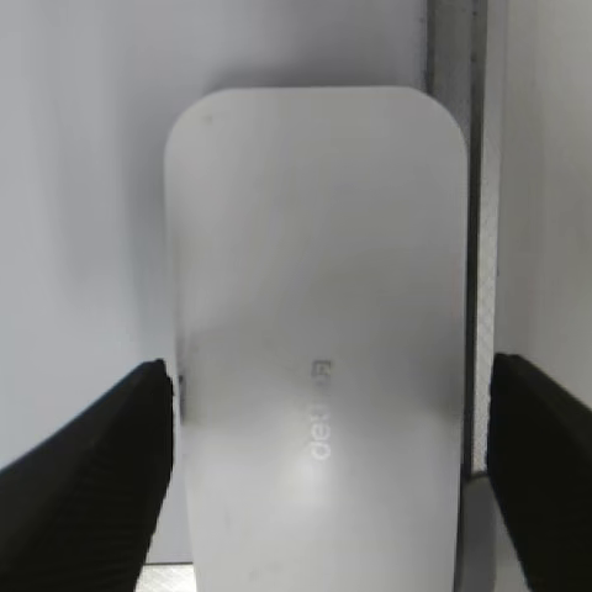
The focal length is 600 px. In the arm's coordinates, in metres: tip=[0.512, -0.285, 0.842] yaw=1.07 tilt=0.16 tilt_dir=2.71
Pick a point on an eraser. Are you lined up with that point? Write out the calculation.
Eraser: at (320, 334)
Going straight down, the gripper lands at: (327, 372)
Offset right in the image ~ -0.002 m
Offset up in the image ~ 0.008 m
Image right, in the arm's axes = (cos(yaw), sin(yaw)) = (cos(1.07), sin(1.07)) = (0.480, 0.877)
Image up, in the arm's axes = (-sin(yaw), cos(yaw)) = (-0.877, 0.480)
Move = offset right * image right + offset up * image up = -0.002 * (0.480, 0.877) + 0.008 * (-0.877, 0.480) = (-0.008, 0.002) m
Target = tip + move = (0.512, -0.285) + (-0.008, 0.002) = (0.504, -0.283) m
Length of the move = sqrt((-0.008)**2 + 0.002**2) = 0.008 m
Lined up (within 0.02 m)? 0.008 < 0.02, so yes
